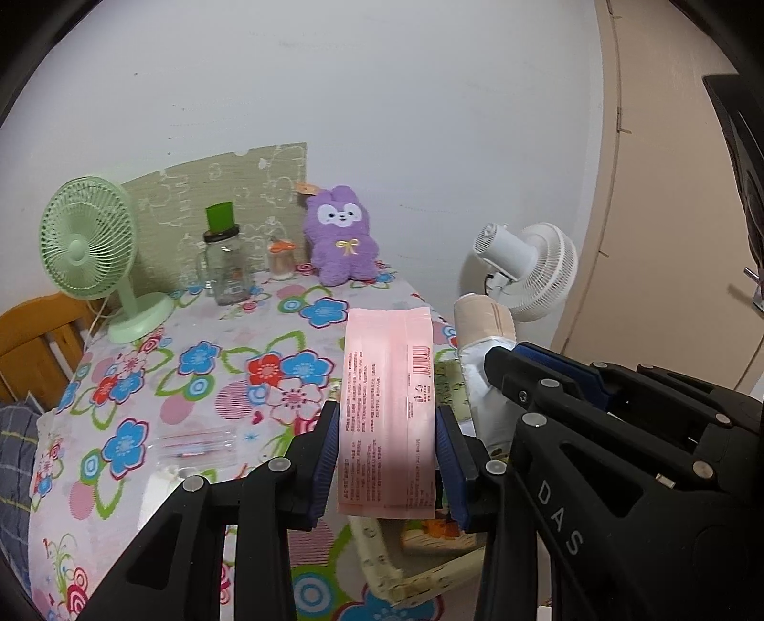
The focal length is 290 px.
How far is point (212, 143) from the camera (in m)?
0.426
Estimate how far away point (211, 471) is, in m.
0.236
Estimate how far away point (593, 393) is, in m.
0.092
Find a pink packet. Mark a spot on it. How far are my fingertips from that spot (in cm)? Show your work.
Where the fingertips would meet: at (384, 410), depth ≈ 13.1 cm
Pink packet: at (388, 389), depth ≈ 11.6 cm
Ahead = object depth − fingertip depth = 11.6 − 13.1 = -1.5 cm
Right of the fingertips ≈ 0.2 cm
Down from the fingertips ≈ -1.3 cm
Total distance = √(ahead² + right² + down²) = √((-1.5)² + 0.2² + (-1.3)²) = 2.0 cm
